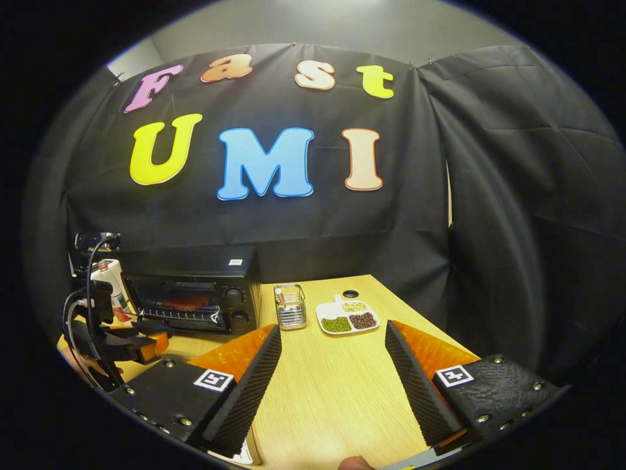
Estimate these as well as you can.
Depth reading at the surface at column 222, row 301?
~38.8 centimeters

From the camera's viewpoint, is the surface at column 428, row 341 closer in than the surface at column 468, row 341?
yes

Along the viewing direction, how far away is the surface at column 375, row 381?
~27.0 centimeters

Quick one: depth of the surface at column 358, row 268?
~76.4 centimeters

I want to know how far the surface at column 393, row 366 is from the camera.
~30.2 centimeters

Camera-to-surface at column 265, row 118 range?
~60.8 centimeters

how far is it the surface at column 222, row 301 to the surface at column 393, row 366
~37.5 centimeters

